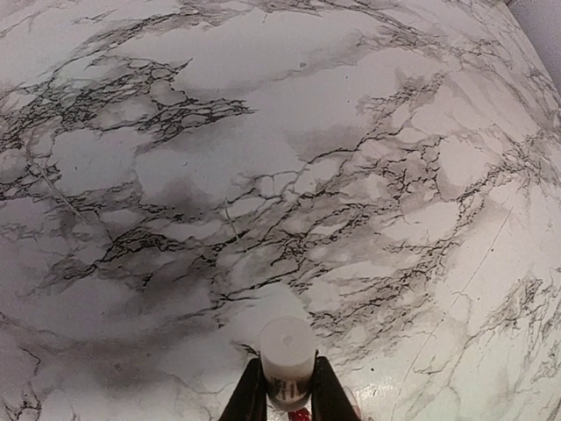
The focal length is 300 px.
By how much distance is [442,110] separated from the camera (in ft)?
0.715

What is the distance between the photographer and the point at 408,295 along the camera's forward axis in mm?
171

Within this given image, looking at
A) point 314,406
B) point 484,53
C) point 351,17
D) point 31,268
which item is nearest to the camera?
point 314,406

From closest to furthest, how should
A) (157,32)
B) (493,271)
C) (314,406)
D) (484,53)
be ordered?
(314,406) → (157,32) → (493,271) → (484,53)

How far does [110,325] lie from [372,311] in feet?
0.477

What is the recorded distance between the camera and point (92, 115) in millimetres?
146

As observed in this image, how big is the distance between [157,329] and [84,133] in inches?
4.69

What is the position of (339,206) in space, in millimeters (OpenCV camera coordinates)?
(31, -6, 172)

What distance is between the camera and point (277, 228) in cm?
16.0

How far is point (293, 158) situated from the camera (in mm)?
171

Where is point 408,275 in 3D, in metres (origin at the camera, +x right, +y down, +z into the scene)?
(0.078, 0.037, 0.174)

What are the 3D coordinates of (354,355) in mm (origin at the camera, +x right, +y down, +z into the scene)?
(39, 80, 154)

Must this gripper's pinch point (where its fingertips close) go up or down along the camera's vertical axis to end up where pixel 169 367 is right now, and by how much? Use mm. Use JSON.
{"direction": "down", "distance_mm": 24}

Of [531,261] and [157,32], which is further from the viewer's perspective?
[531,261]

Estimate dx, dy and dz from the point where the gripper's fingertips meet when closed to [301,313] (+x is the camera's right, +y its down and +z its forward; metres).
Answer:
(0.007, -0.001, 0.060)

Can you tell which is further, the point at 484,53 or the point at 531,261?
the point at 484,53

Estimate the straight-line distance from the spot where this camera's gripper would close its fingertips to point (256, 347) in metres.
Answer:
0.054

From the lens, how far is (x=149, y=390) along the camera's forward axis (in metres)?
0.123

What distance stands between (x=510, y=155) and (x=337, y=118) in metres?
0.199

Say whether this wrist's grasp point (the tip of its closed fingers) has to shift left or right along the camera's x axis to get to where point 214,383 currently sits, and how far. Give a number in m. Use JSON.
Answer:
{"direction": "left", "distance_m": 0.038}

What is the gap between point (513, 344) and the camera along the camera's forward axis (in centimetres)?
18.8

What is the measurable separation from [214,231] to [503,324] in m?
0.235

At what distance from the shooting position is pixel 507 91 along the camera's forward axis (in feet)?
0.880

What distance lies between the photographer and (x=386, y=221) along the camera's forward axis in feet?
0.584

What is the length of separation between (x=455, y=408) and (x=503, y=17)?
0.594m

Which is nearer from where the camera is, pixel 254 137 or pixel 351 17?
pixel 254 137
